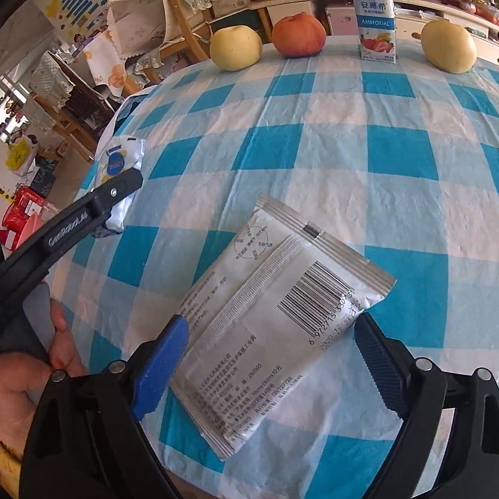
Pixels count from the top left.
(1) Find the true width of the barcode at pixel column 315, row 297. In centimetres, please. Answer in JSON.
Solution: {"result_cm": 3.2}
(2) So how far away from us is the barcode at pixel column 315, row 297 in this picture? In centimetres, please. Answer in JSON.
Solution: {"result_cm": 11.7}
